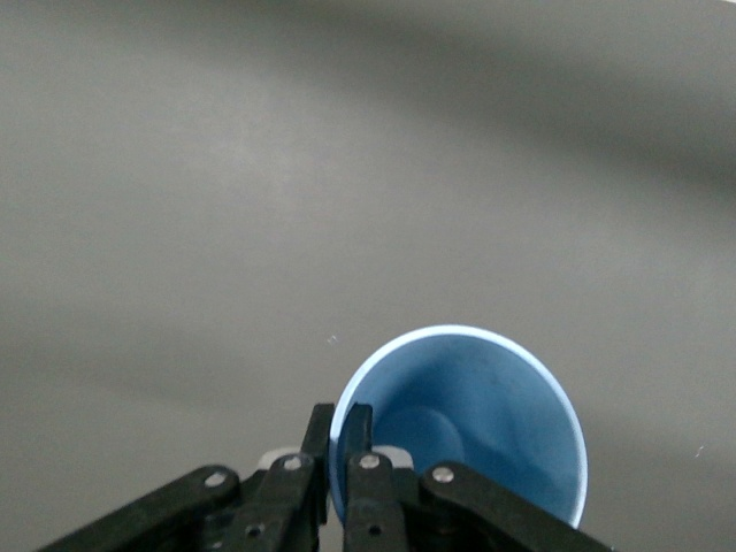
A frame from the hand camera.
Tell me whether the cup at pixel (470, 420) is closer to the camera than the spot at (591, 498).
Yep.
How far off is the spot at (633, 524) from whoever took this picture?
It's about 51.7 cm away.
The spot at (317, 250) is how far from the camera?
Approximately 50.2 cm.
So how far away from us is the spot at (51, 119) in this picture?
The camera is 49.4 cm from the spot at (51, 119).
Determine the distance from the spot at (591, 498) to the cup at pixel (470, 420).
I'd say 43.3 cm.
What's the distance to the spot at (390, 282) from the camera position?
50.4 cm from the camera.
